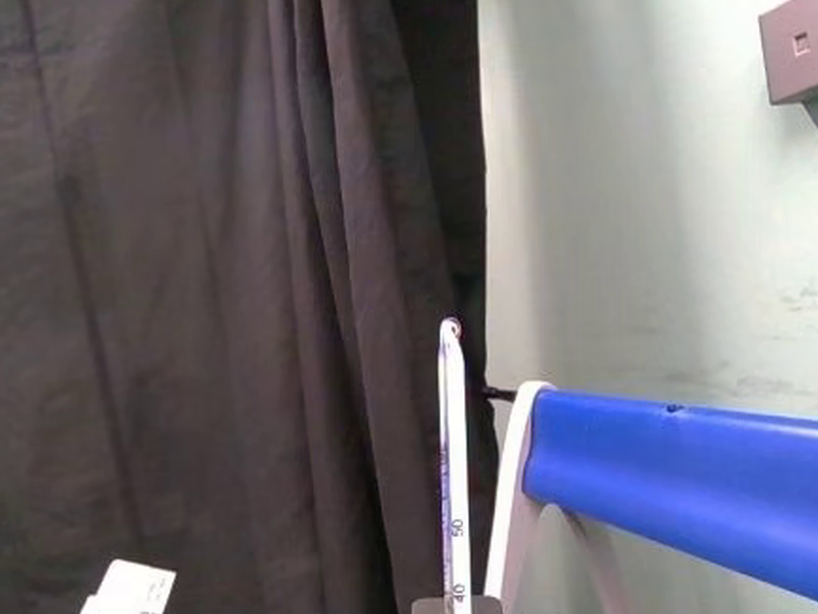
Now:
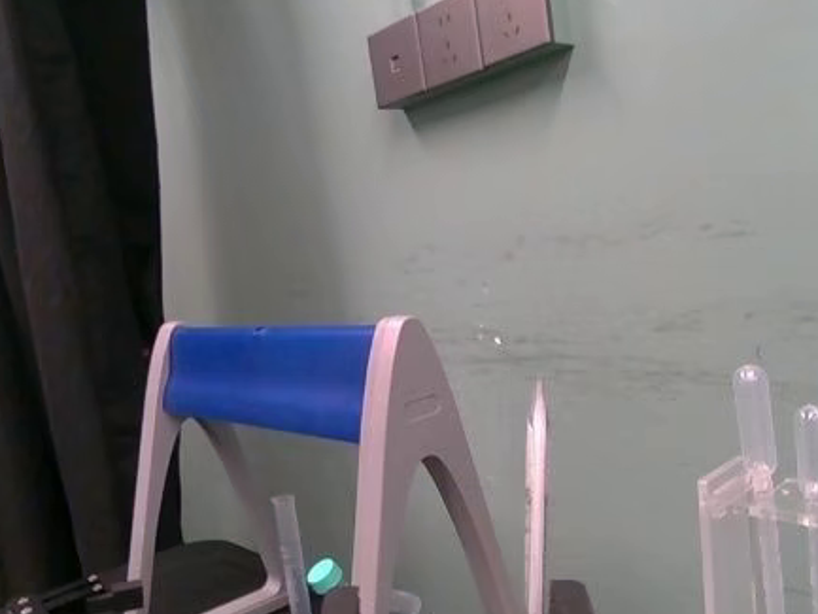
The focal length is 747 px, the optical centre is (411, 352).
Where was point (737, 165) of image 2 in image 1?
out of view
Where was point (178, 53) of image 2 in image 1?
[507, 70]
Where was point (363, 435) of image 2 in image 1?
out of view
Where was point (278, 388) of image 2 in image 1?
[709, 499]
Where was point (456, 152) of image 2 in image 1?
out of view
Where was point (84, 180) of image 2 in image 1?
[417, 209]
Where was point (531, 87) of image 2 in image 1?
out of view
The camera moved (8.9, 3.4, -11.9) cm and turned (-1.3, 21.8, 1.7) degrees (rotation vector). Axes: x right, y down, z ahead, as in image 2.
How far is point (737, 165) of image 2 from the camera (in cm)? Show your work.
In image 1: out of view, so can't triangulate
Depth by eye ~ 62.6 cm
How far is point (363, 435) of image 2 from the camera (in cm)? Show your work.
In image 1: out of view, so can't triangulate
Depth by eye ~ 41.2 cm
